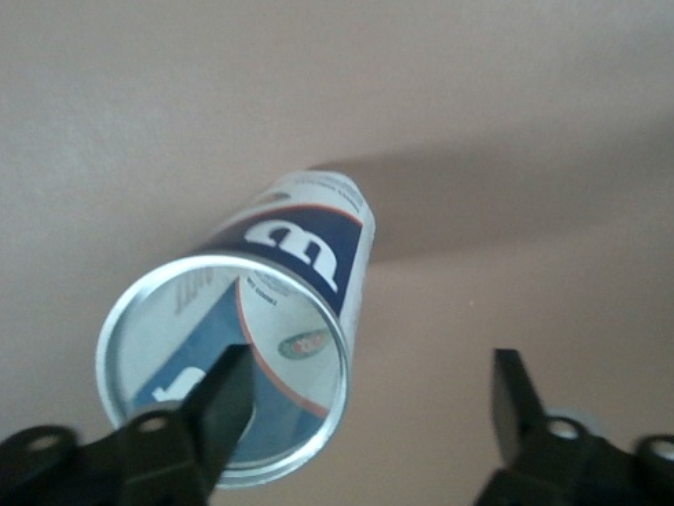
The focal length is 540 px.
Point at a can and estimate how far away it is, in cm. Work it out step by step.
Location: (299, 281)
Edge pixels: (195, 249), (328, 438)
Apparent size = sqrt((328 - 195)^2 + (438 - 249)^2) = 231 px
True size ≈ 7.2 cm
Depth = focal length * true size / apparent size = 540 * 7.2 / 231 = 16.8 cm
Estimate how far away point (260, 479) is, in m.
0.158
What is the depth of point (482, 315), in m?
0.378
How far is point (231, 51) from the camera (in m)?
0.345
